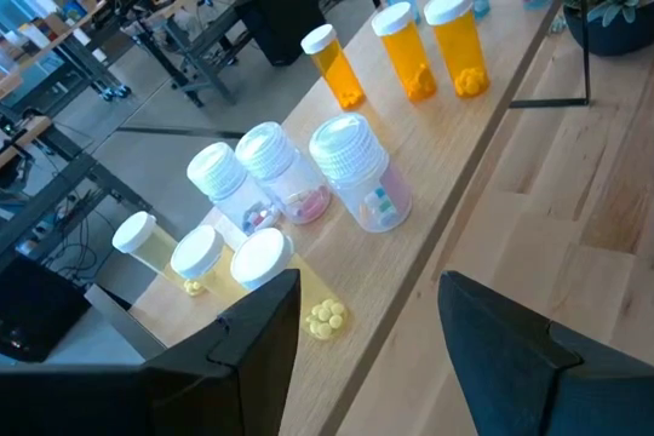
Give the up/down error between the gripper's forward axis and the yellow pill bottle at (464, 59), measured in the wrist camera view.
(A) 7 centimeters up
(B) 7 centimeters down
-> A
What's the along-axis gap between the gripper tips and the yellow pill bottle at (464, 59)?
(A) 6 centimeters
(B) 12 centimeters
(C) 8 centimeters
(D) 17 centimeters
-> D
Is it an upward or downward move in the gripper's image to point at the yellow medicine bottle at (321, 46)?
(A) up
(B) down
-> A
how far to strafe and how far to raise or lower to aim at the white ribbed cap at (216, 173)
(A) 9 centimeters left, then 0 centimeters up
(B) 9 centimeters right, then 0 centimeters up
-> A
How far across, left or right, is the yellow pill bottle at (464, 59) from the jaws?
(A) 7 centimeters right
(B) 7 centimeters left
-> A
